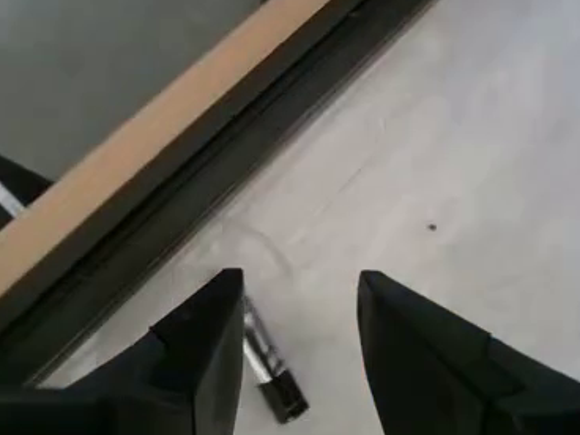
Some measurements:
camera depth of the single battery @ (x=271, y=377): 0.147m
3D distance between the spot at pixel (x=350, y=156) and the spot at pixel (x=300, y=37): 0.040m
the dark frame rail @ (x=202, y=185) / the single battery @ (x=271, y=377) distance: 0.058m
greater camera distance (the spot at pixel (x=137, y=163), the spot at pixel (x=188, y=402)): the spot at pixel (x=137, y=163)
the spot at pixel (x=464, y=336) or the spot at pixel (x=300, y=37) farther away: the spot at pixel (x=300, y=37)
